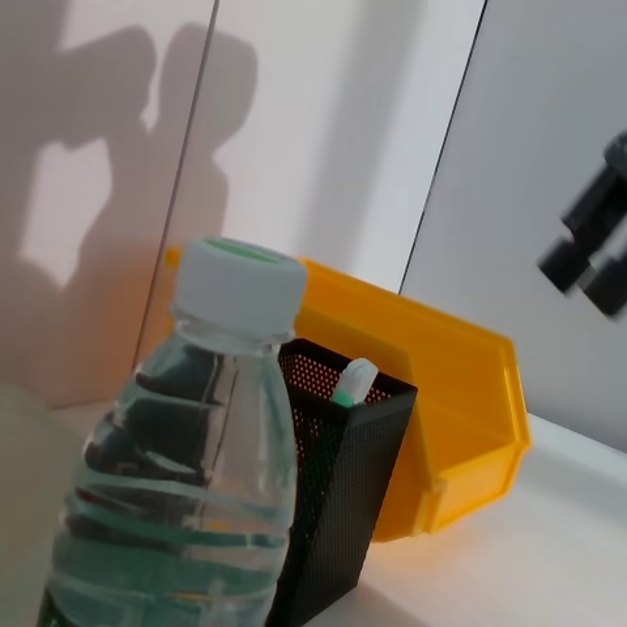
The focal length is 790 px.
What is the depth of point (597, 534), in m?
0.561
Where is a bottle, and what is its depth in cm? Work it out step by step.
Location: (175, 519)
Edge pixels: (97, 426), (296, 465)
Apparent size = sqrt((296 - 97)^2 + (465 - 426)^2) = 203 px
Real size: about 5.1 cm
Depth = focal length * real size / apparent size = 790 * 5.1 / 203 = 19.8 cm
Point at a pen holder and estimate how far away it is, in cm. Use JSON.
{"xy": [348, 444], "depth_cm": 33.1}
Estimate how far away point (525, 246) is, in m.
0.845
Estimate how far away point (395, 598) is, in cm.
40.3
